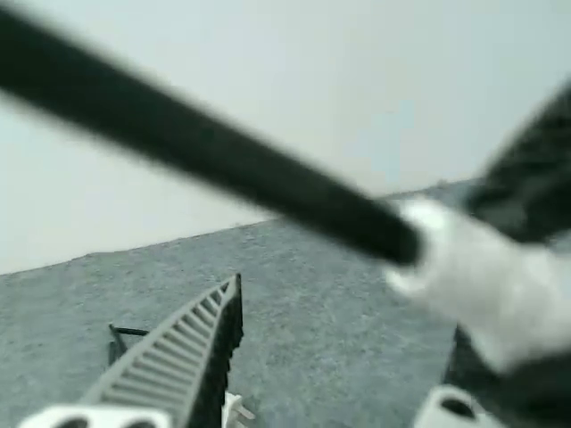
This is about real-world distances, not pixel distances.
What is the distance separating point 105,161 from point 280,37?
236 mm

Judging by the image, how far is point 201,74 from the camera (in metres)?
0.434

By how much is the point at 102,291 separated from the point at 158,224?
0.357 ft

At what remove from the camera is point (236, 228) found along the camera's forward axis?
0.521 metres

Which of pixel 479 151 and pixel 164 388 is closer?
pixel 164 388

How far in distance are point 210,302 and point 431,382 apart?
252mm

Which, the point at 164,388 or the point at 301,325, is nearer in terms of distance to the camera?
the point at 164,388

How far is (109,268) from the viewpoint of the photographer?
468 mm

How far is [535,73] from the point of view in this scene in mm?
540

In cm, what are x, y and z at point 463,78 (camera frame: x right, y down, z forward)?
(22.7, -17.5, 51.7)

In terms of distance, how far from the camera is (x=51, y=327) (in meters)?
0.390

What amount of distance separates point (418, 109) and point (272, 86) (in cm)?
19.9

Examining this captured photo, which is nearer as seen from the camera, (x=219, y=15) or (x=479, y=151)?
(x=219, y=15)

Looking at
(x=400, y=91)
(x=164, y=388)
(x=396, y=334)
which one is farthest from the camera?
(x=400, y=91)

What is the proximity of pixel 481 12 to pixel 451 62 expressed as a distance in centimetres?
6.1

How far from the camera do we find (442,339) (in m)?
0.333

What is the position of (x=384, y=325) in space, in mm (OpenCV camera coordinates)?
(85, 95, 349)

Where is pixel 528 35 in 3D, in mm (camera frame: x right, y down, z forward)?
(305, -226, 506)

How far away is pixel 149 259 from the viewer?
479 millimetres

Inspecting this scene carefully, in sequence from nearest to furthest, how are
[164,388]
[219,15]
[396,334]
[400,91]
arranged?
1. [164,388]
2. [396,334]
3. [219,15]
4. [400,91]

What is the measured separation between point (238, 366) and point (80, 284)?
0.747ft

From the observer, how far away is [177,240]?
0.510 metres

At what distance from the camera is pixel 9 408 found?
1.020ft
